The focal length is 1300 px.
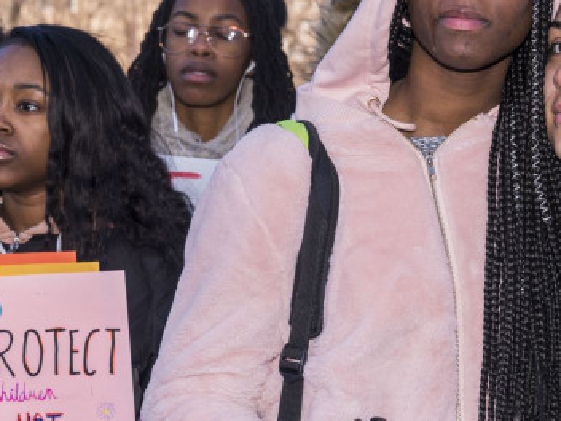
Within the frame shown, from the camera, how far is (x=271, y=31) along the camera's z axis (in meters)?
5.54

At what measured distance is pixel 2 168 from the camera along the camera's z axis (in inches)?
138

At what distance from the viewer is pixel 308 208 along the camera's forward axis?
96.5 inches

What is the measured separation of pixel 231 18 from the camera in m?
5.39

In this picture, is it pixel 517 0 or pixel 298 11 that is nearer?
pixel 517 0

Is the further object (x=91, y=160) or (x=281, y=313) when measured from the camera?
(x=91, y=160)

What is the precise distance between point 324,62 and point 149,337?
93cm

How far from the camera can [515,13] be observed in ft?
8.55

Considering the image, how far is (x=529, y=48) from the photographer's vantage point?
8.75 ft

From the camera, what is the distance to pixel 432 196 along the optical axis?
8.47ft

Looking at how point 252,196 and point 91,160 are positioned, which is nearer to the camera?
point 252,196

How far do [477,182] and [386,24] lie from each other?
38 centimetres

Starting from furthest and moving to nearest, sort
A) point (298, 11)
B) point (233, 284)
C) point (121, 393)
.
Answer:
point (298, 11), point (121, 393), point (233, 284)

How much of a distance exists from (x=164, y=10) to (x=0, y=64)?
2.09 metres

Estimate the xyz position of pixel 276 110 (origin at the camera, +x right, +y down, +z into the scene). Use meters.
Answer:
(-0.02, -0.41, 5.42)

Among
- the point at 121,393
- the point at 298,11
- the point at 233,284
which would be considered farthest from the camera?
the point at 298,11

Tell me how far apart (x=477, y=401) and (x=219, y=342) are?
52 centimetres

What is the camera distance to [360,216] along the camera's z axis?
2.50m

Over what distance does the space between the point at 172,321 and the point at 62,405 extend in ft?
2.77

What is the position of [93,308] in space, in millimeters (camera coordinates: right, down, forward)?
(-459, 241, 3210)

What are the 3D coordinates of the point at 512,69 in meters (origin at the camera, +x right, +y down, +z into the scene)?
(0.48, -0.29, 2.71)

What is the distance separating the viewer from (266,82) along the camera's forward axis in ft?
18.0

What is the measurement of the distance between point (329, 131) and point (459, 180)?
281 mm
